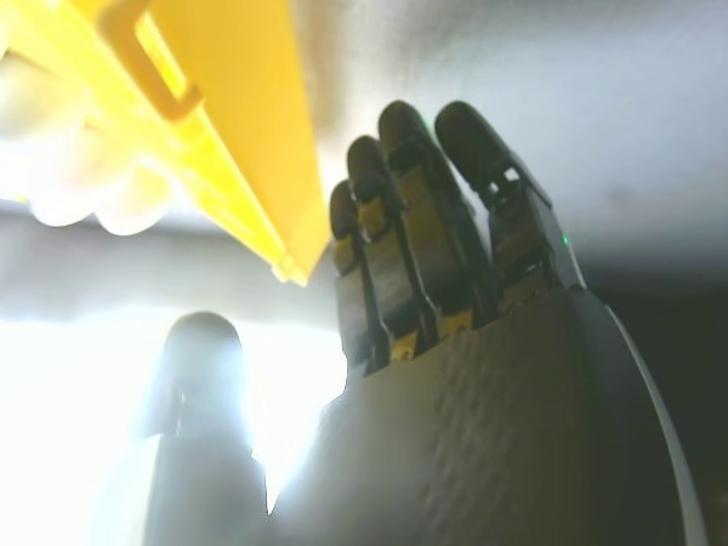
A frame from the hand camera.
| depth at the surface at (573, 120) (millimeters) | 186 |
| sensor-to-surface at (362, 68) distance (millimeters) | 161 |
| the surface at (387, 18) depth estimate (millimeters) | 139 |
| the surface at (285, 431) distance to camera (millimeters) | 382 |
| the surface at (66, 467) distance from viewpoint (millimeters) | 379 |
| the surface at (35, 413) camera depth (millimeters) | 382 |
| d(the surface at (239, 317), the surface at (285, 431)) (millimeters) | 120 |
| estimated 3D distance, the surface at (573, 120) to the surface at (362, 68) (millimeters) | 105 |
